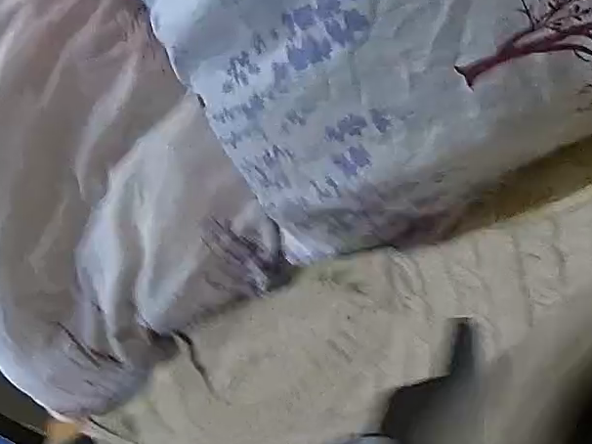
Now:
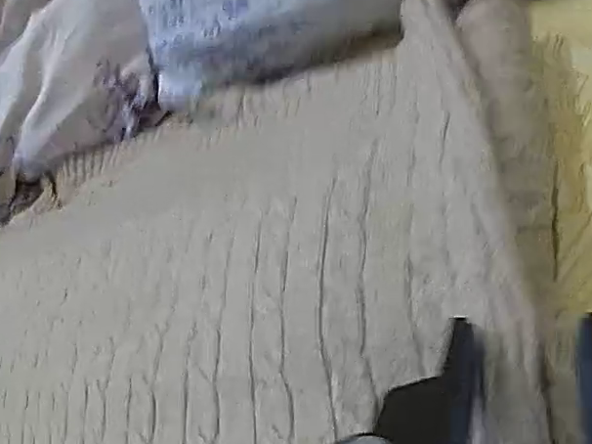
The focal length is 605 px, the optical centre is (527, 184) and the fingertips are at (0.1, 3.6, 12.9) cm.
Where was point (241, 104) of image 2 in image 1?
[392, 279]
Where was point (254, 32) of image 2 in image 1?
[386, 191]
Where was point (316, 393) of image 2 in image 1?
out of view
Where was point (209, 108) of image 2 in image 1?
[351, 281]
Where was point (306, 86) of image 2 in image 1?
[471, 247]
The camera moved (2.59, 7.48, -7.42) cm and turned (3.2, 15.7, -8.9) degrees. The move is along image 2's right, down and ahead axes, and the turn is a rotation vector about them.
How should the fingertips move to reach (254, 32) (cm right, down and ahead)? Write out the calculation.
Same point in image 1: (386, 191)
Lens distortion: too large to triangulate
Estimated depth ≈ 26.4 cm
Right of the camera ≈ -13.2 cm
Down from the camera ≈ -7.3 cm
Offset = (right, down, depth) - fingertips = (-13.2, -7.3, 26.4) - (0.1, 3.6, 12.9) = (-13.3, -10.9, 13.5) cm
Between the fingers? no
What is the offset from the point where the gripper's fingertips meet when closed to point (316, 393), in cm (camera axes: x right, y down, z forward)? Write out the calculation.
Same point in image 1: out of view, so can't triangulate
Estimated depth ≈ 13.6 cm
Right of the camera ≈ -5.2 cm
Down from the camera ≈ 5.1 cm
Offset = (right, down, depth) - fingertips = (-5.2, 5.1, 13.6) - (0.1, 3.6, 12.9) = (-5.3, 1.5, 0.7) cm
Between the fingers? no
